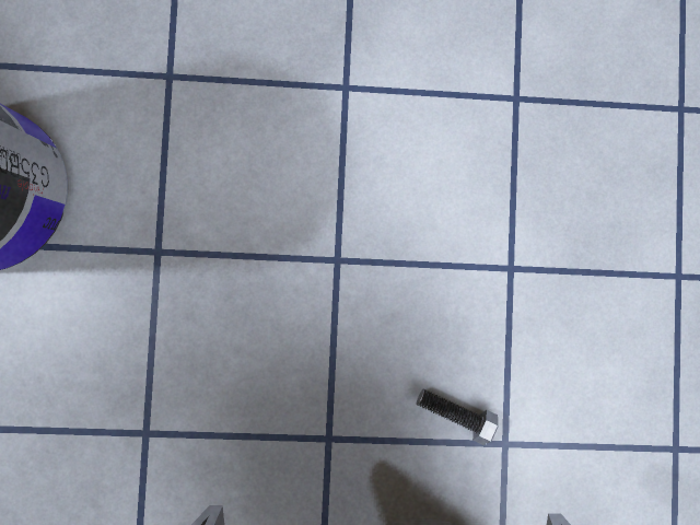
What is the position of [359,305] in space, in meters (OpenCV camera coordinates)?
(0.003, 0.014, 0.200)

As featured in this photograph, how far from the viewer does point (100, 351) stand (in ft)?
0.653

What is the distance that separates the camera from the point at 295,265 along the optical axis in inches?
7.89

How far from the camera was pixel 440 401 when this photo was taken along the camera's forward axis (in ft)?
0.629

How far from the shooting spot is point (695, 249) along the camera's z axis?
20.0 cm

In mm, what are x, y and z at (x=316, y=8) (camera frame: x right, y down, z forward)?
(-11, -86, 205)

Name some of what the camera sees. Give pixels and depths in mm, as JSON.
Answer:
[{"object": "bolt", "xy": [462, 416], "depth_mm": 190}]

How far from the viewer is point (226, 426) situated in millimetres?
198

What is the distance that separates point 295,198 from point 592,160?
0.336 feet

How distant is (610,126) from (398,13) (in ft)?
0.272

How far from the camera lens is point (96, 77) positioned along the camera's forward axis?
0.670 ft

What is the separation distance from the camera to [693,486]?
196 mm

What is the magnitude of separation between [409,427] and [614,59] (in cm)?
14.5

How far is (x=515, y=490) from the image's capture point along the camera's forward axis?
19.6 centimetres
